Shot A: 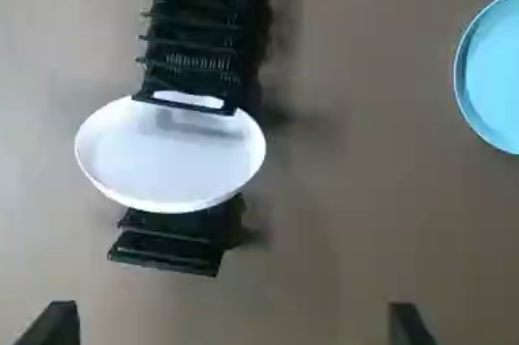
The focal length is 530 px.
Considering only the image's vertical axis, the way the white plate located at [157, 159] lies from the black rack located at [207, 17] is down.
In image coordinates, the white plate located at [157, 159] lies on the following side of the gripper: left.
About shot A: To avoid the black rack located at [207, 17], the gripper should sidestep right.
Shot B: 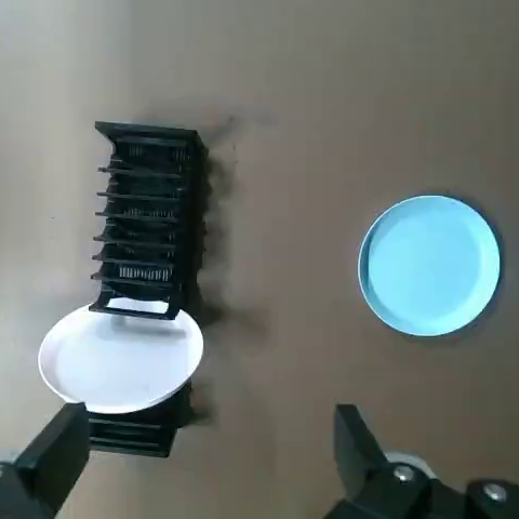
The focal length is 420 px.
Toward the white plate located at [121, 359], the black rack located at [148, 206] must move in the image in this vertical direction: down.
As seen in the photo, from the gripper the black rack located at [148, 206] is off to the left.
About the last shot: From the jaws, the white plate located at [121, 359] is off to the left as seen in the photo.
